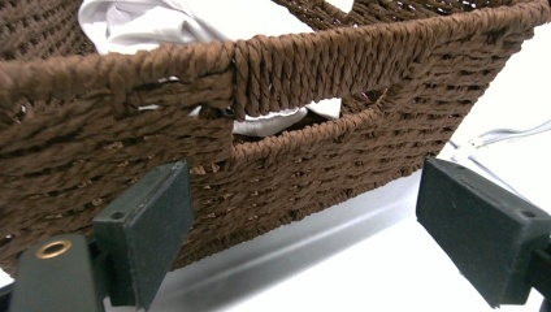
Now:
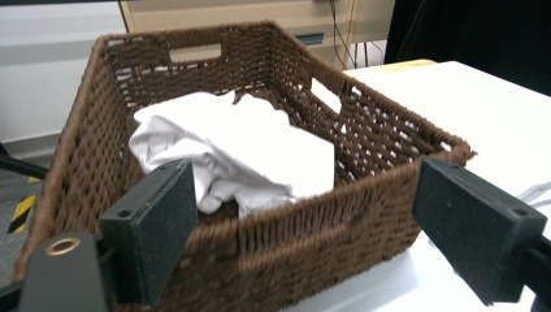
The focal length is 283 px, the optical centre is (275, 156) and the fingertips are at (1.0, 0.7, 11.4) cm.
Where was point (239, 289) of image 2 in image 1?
[233, 183]
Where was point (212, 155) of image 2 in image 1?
[194, 30]
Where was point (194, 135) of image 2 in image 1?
[168, 2]
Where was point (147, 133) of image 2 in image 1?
[104, 1]
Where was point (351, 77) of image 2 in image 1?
out of view
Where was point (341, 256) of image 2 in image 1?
[359, 158]
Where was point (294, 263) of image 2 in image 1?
[305, 153]
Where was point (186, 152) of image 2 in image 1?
[159, 26]
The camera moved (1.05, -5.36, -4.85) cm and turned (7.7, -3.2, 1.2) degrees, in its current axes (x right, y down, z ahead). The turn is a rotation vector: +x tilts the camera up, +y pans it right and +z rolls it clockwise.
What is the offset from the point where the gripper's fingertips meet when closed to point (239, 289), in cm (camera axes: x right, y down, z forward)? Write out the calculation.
In image 1: (233, 183)
Lens distortion: small
Without the rotation = (233, 183) rotated by (-7.7, 3.2, -1.2) degrees = (249, 223)
Disparity in y = 223 - 289 = -66 px
Pixels from centre = 223 - 156 = 67 px
Depth = (focal length * move down - pixels from centre * move ahead) / disparity = (283 * (-5.36) - 67 * (-4.85)) / (-66) = (-1516.88 - (-324.95)) / (-66) = -1191.93 / (-66) = 18.1 cm
Right of the camera = (x - centre x) * depth / focal length = (239 - 275) * 18.1 / 283 = -2.3 cm
Down from the camera = (y - centre y) * depth / focal length = (289 - 156) * 18.1 / 283 = 8.5 cm
Offset = (right, down, depth) - fingertips = (-2.3, 8.5, 18.1) - (1.0, 0.7, 11.4) = (-3.3, 7.8, 6.7) cm
Between the fingers? no
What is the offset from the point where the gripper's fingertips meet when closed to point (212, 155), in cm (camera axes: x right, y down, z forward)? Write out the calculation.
In image 1: (194, 30)
Lens distortion: small
Without the rotation = (194, 30) rotated by (-7.7, 3.2, -1.2) degrees = (212, 76)
Disparity in y = 76 - 155 = -79 px
Pixels from centre = 76 - 156 = -80 px
Depth = (focal length * move down - pixels from centre * move ahead) / disparity = (283 * (-5.36) - (-80) * (-4.85)) / (-79) = (-1516.88 - 388) / (-79) = -1904.88 / (-79) = 24.1 cm
Right of the camera = (x - centre x) * depth / focal length = (212 - 275) * 24.1 / 283 = -5.4 cm
Down from the camera = (y - centre y) * depth / focal length = (155 - 156) * 24.1 / 283 = -0.1 cm
Offset = (right, down, depth) - fingertips = (-5.4, -0.1, 24.1) - (1.0, 0.7, 11.4) = (-6.4, -0.8, 12.7) cm
Between the fingers? no
